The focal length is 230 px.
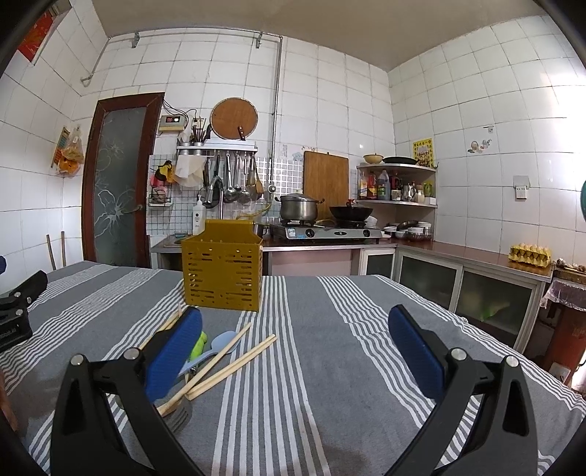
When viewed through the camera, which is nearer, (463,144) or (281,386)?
(281,386)

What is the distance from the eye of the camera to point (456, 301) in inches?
39.44

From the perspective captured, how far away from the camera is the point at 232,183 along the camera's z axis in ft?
4.98

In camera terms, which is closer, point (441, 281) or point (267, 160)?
point (441, 281)

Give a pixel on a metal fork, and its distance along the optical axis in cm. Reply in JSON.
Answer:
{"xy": [180, 417], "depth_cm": 13.9}

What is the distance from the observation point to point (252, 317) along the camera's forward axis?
365mm

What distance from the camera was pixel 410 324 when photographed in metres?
0.08

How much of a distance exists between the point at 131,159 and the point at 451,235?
261.4cm

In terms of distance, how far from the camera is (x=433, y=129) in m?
1.60

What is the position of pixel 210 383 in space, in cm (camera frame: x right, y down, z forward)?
(-9.1, 15.5, 19.6)

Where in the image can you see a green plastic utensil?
(198, 346)

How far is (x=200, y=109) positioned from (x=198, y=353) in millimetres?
1748

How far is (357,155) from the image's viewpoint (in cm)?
195.3

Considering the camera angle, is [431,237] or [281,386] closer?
[281,386]

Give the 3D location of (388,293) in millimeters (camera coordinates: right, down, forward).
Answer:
(223, 125, 488)

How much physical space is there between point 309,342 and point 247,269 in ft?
0.57

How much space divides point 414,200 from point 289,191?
1050mm

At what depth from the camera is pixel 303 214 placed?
1.39 meters

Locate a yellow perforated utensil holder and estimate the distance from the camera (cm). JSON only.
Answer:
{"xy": [222, 271], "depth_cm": 39.7}

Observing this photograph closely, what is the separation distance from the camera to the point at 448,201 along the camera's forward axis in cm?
156.4

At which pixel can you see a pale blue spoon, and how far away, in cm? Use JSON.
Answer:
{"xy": [222, 342], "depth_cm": 27.7}
